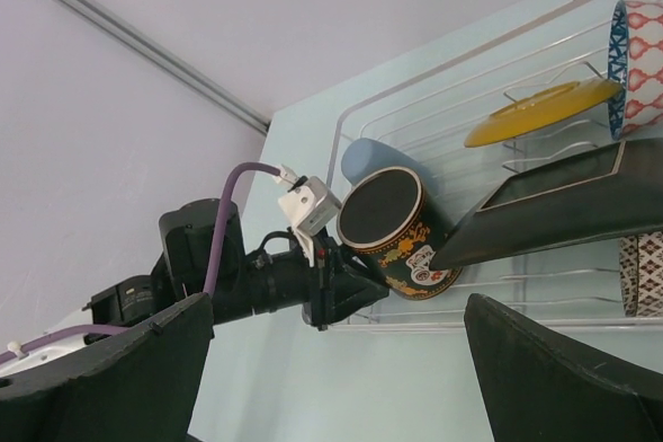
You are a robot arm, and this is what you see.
Along the approach direction, how far is the light blue cup past the fingertips?
[1] 33 centimetres
[2] 56 centimetres
Answer: [1]
Compute the distance between the fingertips and the dark mug.
[1] 26 centimetres
[2] 54 centimetres
[3] 228 centimetres
[4] 111 centimetres
Answer: [1]
How far is it, along the gripper's heading, from the fingertips to the yellow plate near <539, 99>?
[1] 28 centimetres
[2] 17 centimetres
Answer: [1]
What lateral offset do the fingertips have to make up to be aligned with the speckled beige bowl near <656, 271>?
[1] right 20 centimetres
[2] left 20 centimetres
Answer: [1]
What's the along-axis gap between the gripper tips and the speckled beige bowl near <656, 271>?
[1] 4 centimetres
[2] 1 centimetre
[3] 2 centimetres
[4] 8 centimetres
Answer: [4]
can u tell if the black square plate near <585, 203> is left or right of gripper
[1] left
[2] right
Answer: [2]
Compute the depth of the patterned bowl near <652, 51> in camera coordinates.
[1] 51 centimetres
[2] 80 centimetres
[3] 32 centimetres
Answer: [3]
